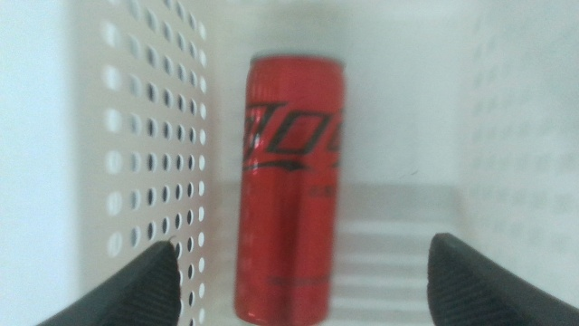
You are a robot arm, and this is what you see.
A string stretched from the can @ <291, 182> to pixel <277, 180> would measure 8 millimetres.
A string stretched from pixel <136, 285> to pixel <286, 118> would measure 136 millimetres.
A string stretched from pixel <202, 286> to pixel <204, 301> would measure 10 millimetres.
A string stretched from pixel <407, 108> to pixel <487, 272> would measure 178 millimetres.
The photo places pixel <277, 180> at a depth of 212 millimetres.
